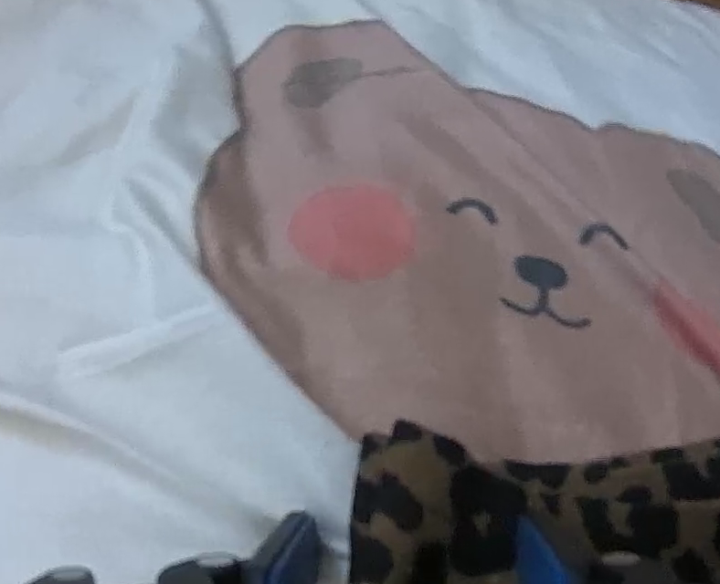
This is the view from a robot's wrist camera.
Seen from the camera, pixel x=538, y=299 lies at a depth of 0.193 m.
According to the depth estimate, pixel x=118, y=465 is 0.155 m from the camera.
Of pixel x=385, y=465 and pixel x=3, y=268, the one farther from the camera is pixel x=3, y=268.
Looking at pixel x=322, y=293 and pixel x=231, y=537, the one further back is pixel x=322, y=293.
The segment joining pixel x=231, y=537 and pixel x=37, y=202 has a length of 0.126 m.
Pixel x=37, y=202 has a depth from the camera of 0.200 m.
